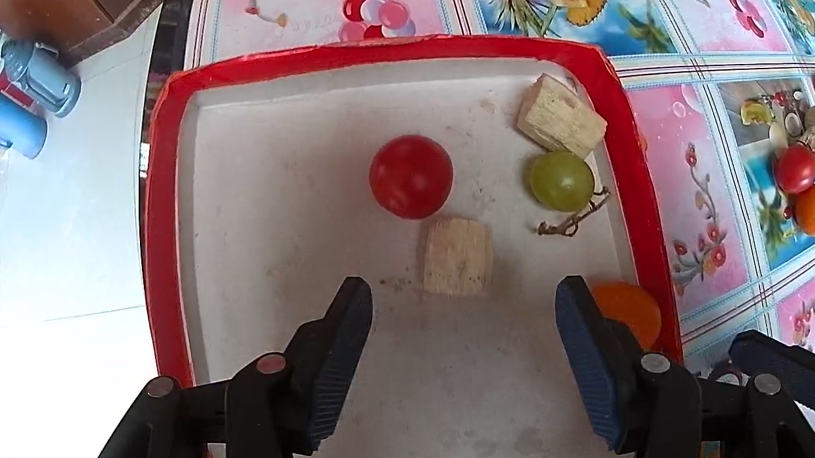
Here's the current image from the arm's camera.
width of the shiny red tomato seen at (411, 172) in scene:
3.1 centimetres.
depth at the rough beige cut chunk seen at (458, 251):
14.7 centimetres.
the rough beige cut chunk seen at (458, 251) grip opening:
2.6 centimetres.
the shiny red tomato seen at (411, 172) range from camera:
14.4 centimetres.
